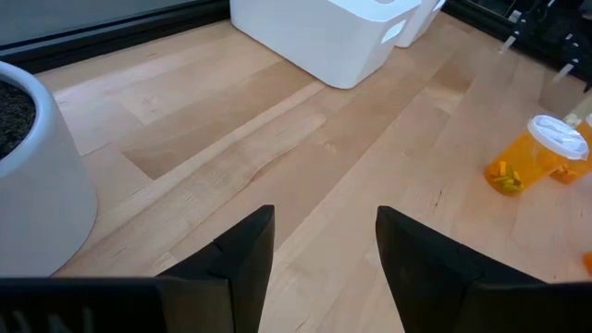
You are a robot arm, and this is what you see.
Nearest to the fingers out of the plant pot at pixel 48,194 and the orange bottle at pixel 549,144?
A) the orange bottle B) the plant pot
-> B
